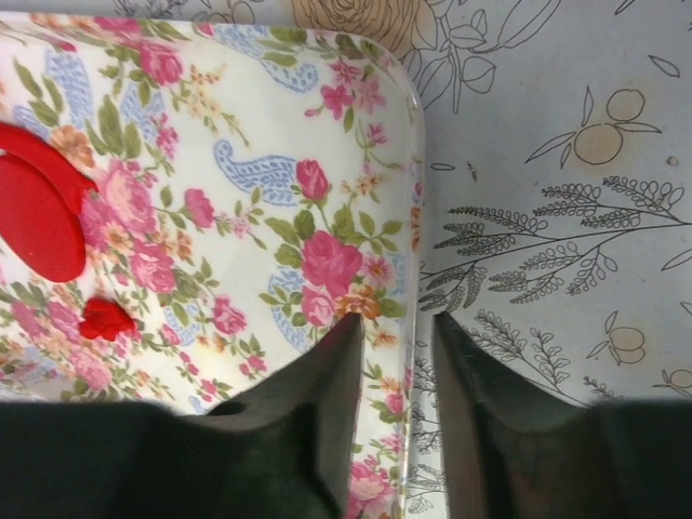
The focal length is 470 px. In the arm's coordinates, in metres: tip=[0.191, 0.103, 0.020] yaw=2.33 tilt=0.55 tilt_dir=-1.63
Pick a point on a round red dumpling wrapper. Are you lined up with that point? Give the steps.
Round red dumpling wrapper: at (36, 224)
Where the gripper would land: (411, 302)
Gap right in the picture: about -0.188 m
Gap up in the picture: about 0.003 m
Picture right, in the arm's axes = (cos(yaw), sin(yaw)) = (cos(2.33), sin(2.33)) = (-0.688, 0.725)
Picture up, in the arm's axes = (-sin(yaw), cos(yaw)) = (-0.725, -0.688)
Move = gap right * picture right + gap up * picture up = -0.188 * (-0.688, 0.725) + 0.003 * (-0.725, -0.688) = (0.127, -0.138) m
New position = tip + move = (0.191, 0.103) + (0.127, -0.138) = (0.318, -0.035) m
Length of the move = sqrt(0.127^2 + (-0.138)^2) = 0.188 m
Lined up (within 0.02 m)? 0.188 >= 0.02, so no
